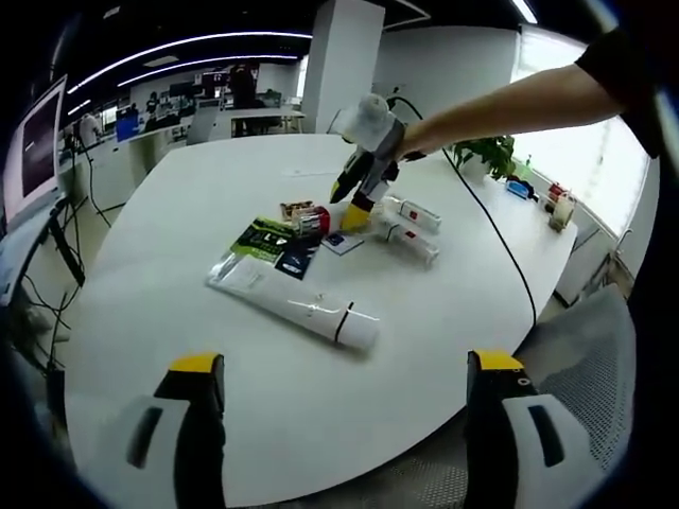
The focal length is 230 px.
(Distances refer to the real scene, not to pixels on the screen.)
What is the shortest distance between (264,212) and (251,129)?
3.210 metres

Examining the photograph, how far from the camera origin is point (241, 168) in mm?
561

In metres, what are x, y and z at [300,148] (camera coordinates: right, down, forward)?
(-0.166, -0.398, 0.778)

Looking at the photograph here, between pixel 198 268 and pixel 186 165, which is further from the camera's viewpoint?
pixel 186 165

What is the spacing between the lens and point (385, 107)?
0.234 meters

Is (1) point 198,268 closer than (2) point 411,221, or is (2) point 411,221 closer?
(1) point 198,268

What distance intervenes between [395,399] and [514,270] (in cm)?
37.4

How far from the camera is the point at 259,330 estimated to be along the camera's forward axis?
213 millimetres

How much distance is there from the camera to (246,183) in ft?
1.565

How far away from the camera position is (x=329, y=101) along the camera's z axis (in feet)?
7.828

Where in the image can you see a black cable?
(502, 239)

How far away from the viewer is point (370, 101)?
224mm

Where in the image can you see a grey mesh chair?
(594, 361)

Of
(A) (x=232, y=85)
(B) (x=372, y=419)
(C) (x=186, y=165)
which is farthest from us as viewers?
(A) (x=232, y=85)

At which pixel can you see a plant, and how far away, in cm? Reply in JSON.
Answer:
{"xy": [483, 157], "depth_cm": 77.7}

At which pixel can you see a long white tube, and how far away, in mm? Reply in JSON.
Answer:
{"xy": [302, 310], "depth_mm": 217}

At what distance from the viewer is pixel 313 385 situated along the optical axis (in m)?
0.178

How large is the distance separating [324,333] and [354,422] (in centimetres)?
9.3

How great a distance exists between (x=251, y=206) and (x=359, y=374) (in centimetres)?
35.2

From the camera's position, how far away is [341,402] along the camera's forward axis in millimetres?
168

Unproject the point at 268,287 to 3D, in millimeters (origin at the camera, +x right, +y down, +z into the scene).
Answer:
(-83, 38, 235)
